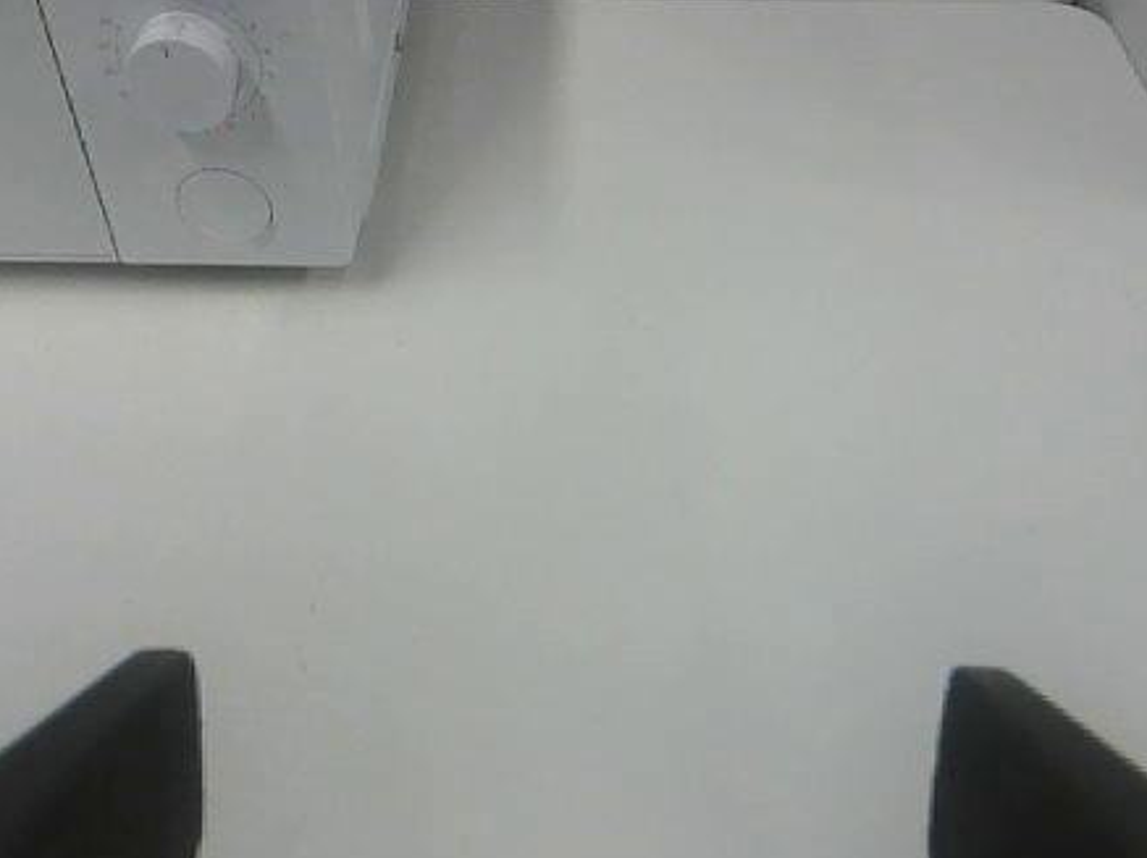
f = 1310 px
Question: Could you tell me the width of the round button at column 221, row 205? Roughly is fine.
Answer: ~3 cm

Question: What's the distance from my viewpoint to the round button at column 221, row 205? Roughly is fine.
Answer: ~50 cm

